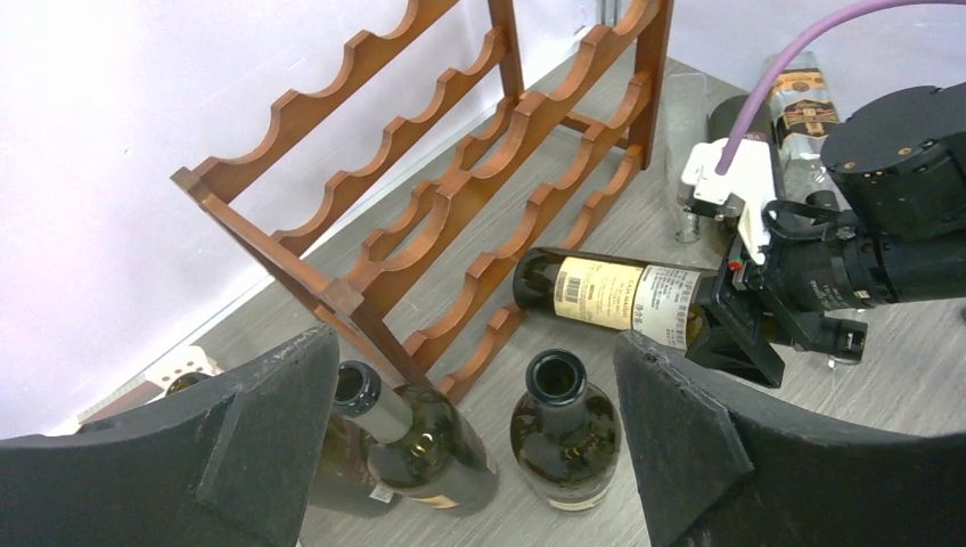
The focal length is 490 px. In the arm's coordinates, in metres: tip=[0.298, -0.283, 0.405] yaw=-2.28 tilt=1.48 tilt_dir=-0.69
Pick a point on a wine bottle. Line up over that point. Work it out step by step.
Wine bottle: at (346, 490)
Where the gripper would land: (537, 486)
Error right in the image ≈ -0.155 m
Error up in the image ≈ 0.012 m
Image right, in the arm's axes = (cos(yaw), sin(yaw)) = (cos(-2.28), sin(-2.28)) = (-0.651, -0.759)
Image up, in the arm's axes = (-sin(yaw), cos(yaw)) = (0.759, -0.651)
Move = error right × image right + error up × image up = -0.155 × (-0.651, -0.759) + 0.012 × (0.759, -0.651) = (0.110, 0.110) m
Goal = tip + move = (0.298, -0.283) + (0.110, 0.110) = (0.408, -0.173) m
Distance to move = √(0.110² + 0.110²) = 0.156 m
Already lined up (within 0.02 m)? 0.156 ≥ 0.02, so no
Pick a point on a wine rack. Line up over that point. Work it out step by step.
Wine rack: at (350, 301)
Where the gripper would land: (537, 486)
Error right in the image ≈ -0.103 m
Error up in the image ≈ 0.094 m
Image right, in the arm's axes = (cos(yaw), sin(yaw)) = (cos(-2.28), sin(-2.28)) = (-0.651, -0.759)
Image up, in the arm's axes = (-sin(yaw), cos(yaw)) = (0.759, -0.651)
Move = error right × image right + error up × image up = -0.103 × (-0.651, -0.759) + 0.094 × (0.759, -0.651) = (0.138, 0.017) m
Goal = tip + move = (0.298, -0.283) + (0.138, 0.017) = (0.436, -0.266) m
Distance to move = √(0.138² + 0.017²) = 0.139 m
Already lined up (within 0.02 m)? 0.139 ≥ 0.02, so no
